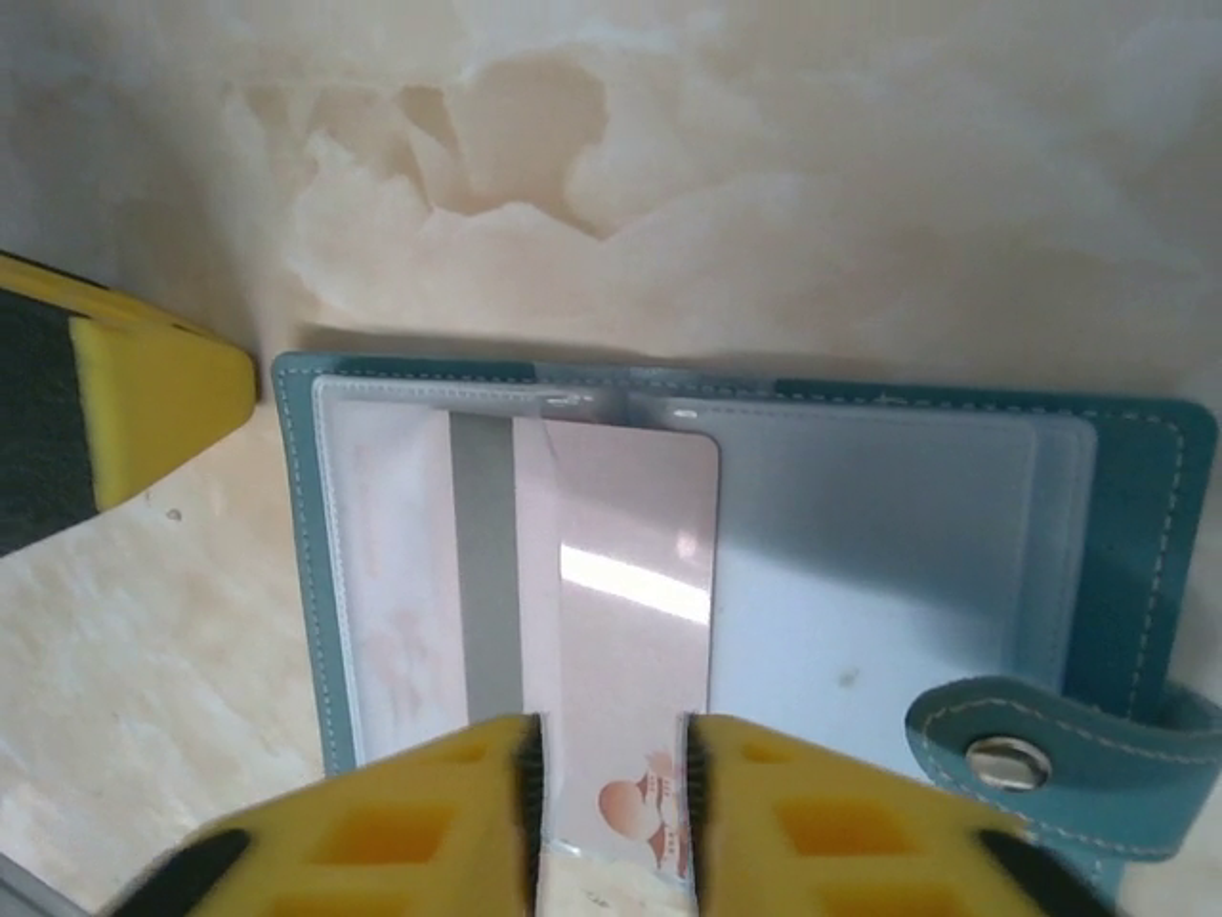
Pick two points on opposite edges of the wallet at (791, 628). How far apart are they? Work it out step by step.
Actual span ≈ 16.8 cm
Opposite edges: (305, 607), (1171, 646)
Span in pixels = sqrt((1171 - 305)^2 + (646 - 607)^2) = 867 px
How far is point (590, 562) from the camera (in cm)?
14.0
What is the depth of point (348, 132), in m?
0.139
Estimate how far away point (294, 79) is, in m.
0.140
